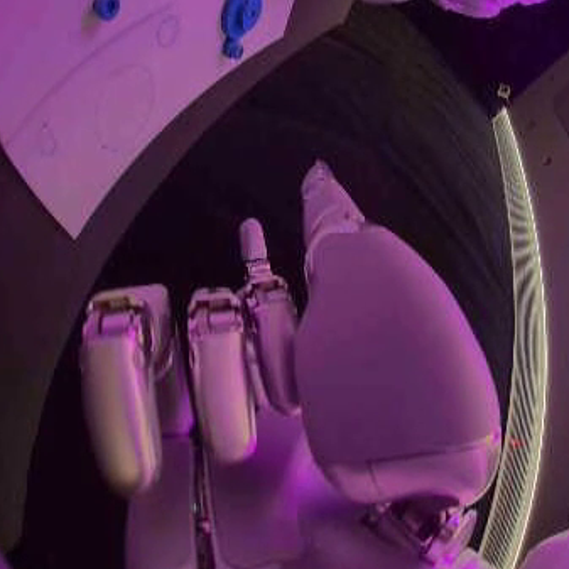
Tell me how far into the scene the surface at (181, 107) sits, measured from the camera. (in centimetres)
Approximately 22.2 cm.

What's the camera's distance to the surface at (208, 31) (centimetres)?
Approximately 17.5 cm.

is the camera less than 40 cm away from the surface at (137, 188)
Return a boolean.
True

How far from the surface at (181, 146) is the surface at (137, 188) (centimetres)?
Approximately 8.4 cm.

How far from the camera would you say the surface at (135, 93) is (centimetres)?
Approximately 15.1 cm.

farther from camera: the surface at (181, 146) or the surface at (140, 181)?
The surface at (181, 146).

